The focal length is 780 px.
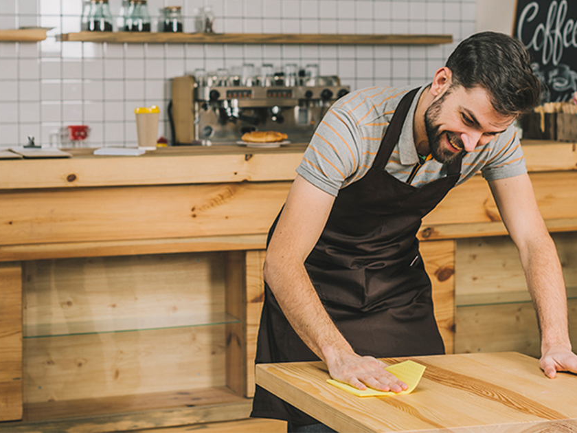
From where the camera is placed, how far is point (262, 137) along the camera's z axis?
112 inches

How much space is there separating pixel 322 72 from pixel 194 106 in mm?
962

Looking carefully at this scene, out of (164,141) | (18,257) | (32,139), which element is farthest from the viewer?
(164,141)

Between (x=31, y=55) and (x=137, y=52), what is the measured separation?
0.60m

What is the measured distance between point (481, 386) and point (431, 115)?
55 centimetres

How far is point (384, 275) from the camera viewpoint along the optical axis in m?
1.92

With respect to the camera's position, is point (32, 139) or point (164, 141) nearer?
point (32, 139)

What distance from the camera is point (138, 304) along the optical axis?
8.91 ft

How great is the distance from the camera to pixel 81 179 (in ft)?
7.88

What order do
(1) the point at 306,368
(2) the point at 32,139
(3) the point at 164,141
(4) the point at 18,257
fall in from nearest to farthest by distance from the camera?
1. (1) the point at 306,368
2. (4) the point at 18,257
3. (2) the point at 32,139
4. (3) the point at 164,141

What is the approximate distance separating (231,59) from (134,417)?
9.51ft

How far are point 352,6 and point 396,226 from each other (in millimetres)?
3475

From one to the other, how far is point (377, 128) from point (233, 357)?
4.26 feet

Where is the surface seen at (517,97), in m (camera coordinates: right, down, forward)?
(0.43, -0.22, 1.43)

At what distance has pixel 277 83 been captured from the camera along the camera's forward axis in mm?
4626

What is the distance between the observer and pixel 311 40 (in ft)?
15.7

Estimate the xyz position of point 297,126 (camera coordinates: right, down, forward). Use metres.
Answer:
(0.05, -0.54, 4.69)

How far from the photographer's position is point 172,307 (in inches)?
108

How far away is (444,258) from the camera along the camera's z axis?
8.91 ft

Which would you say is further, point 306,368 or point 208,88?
point 208,88

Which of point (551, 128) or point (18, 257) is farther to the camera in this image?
point (551, 128)

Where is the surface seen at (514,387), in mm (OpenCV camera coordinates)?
(400, 304, 1363)

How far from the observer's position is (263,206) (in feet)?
8.43
